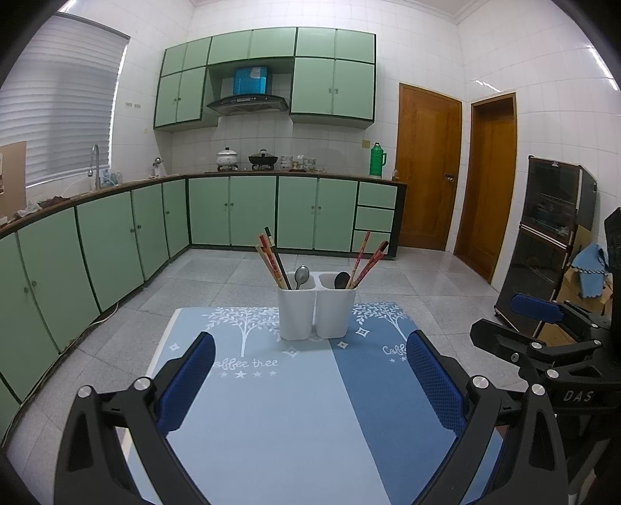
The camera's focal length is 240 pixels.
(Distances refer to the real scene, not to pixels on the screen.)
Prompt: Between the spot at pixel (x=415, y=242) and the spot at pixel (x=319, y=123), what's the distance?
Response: 5.9 ft.

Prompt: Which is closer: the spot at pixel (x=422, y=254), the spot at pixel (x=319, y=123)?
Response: The spot at pixel (x=319, y=123).

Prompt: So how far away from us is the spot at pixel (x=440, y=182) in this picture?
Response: 8.1 ft.

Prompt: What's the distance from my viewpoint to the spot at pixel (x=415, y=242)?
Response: 9.1 ft.

